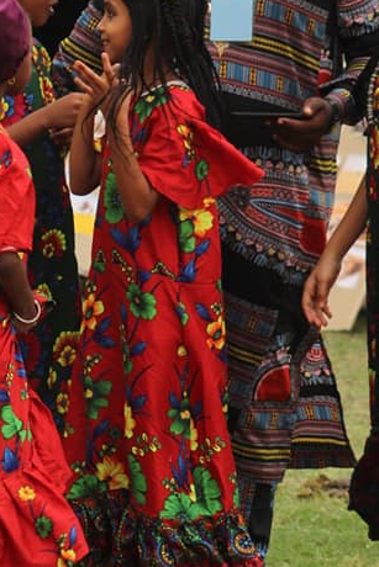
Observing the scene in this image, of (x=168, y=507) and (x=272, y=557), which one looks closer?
(x=168, y=507)

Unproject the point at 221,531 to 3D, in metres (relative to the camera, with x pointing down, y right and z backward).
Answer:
(0.53, 0.07, -6.42)

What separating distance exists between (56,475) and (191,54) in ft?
3.23

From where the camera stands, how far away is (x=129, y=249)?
633 centimetres

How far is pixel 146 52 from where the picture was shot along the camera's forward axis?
6.35 m

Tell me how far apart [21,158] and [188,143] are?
0.46 m

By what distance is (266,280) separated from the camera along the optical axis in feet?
22.4

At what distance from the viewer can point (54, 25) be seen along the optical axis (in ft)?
63.8

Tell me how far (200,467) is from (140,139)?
73 centimetres

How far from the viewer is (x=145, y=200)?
6181 mm

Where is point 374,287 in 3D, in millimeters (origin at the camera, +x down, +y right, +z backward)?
(9, 413, -6633)

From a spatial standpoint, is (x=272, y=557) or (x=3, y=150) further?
(x=272, y=557)

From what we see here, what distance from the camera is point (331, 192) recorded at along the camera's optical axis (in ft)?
22.9

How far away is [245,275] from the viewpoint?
269 inches

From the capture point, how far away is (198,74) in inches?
254

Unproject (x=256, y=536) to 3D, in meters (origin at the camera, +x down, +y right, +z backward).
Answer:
(0.60, 0.16, -7.12)

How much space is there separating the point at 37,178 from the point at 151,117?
2.14 ft

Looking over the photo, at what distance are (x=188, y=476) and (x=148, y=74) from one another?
866 millimetres

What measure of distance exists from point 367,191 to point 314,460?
79 cm

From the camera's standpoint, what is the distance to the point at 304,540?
8.12 meters
